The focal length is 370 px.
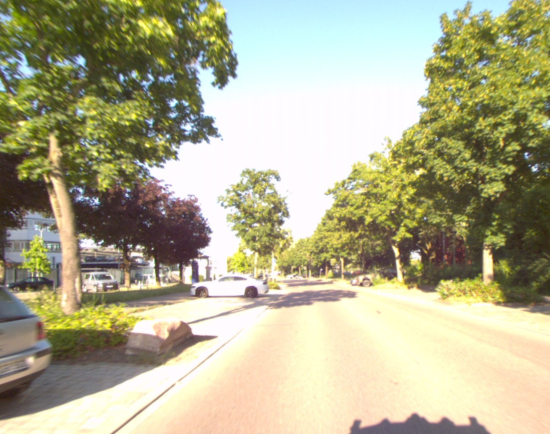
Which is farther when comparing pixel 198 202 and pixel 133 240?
pixel 198 202

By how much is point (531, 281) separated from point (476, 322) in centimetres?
1108

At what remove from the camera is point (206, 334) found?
9.87 meters

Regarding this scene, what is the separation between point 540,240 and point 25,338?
22352mm

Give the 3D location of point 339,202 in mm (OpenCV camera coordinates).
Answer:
(5588, -1199, 31196)

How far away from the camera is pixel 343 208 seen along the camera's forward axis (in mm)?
32111

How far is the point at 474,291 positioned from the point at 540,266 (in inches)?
261

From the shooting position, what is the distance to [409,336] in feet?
27.9

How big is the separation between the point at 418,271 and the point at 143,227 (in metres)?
30.1

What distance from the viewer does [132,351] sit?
663cm

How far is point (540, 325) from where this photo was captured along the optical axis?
32.2ft

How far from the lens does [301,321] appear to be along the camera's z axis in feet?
38.9

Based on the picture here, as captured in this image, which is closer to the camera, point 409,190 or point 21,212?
point 409,190

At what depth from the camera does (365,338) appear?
8404 millimetres

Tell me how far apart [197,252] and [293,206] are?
14.8 meters

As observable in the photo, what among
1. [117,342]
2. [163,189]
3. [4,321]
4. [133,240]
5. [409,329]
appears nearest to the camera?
[4,321]

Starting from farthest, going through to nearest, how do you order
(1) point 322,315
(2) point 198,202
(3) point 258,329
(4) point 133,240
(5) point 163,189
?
1. (2) point 198,202
2. (5) point 163,189
3. (4) point 133,240
4. (1) point 322,315
5. (3) point 258,329

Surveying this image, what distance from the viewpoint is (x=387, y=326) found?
10278 millimetres

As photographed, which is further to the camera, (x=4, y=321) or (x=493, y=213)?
(x=493, y=213)

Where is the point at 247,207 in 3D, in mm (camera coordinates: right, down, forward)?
(-2328, -794, 34502)

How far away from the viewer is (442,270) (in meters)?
32.8

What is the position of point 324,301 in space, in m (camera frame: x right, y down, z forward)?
(2.87, 4.75, 20.05)

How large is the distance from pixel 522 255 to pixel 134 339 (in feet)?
73.4
